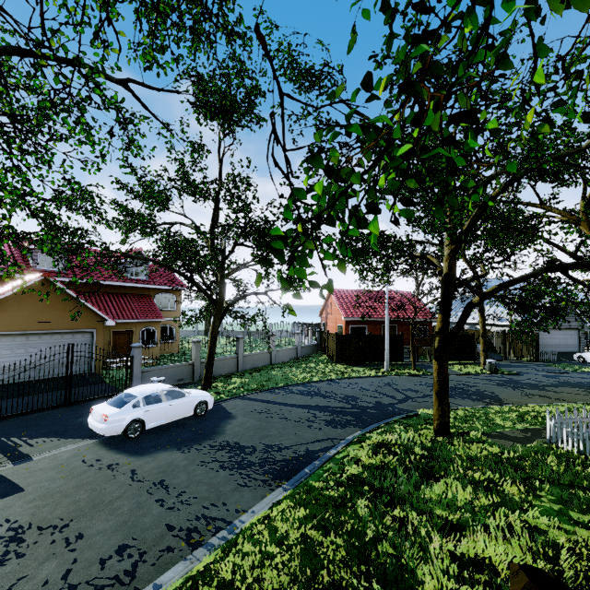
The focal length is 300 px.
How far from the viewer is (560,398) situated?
52.6 ft

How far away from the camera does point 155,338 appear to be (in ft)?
81.0

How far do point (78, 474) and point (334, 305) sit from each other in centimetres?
2892

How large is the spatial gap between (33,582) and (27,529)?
159 centimetres

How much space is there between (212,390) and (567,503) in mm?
13910

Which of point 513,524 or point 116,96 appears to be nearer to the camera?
point 513,524

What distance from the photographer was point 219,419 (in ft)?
39.6

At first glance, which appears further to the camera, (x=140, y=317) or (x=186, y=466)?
(x=140, y=317)

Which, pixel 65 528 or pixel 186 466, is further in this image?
pixel 186 466

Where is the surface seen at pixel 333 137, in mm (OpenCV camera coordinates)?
(220, -902, 1693)

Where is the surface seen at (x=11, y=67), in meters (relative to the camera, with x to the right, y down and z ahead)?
(-10.23, -8.20, 10.65)

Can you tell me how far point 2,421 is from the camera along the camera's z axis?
36.6 feet

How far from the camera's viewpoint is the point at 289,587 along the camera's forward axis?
4.68m

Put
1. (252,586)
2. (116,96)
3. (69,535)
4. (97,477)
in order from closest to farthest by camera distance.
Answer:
(252,586), (69,535), (116,96), (97,477)

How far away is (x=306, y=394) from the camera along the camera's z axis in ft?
52.6

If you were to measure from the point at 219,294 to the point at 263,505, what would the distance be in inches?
461

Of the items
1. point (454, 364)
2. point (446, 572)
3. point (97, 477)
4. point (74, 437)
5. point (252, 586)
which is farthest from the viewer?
point (454, 364)

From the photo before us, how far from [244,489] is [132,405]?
17.7 ft

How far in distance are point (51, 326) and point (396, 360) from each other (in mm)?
24397

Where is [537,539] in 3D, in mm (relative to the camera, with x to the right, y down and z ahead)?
(4529, 4563, 5500)

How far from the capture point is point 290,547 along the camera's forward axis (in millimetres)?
5512

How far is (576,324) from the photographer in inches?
1218

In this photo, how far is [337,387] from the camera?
17.5 m
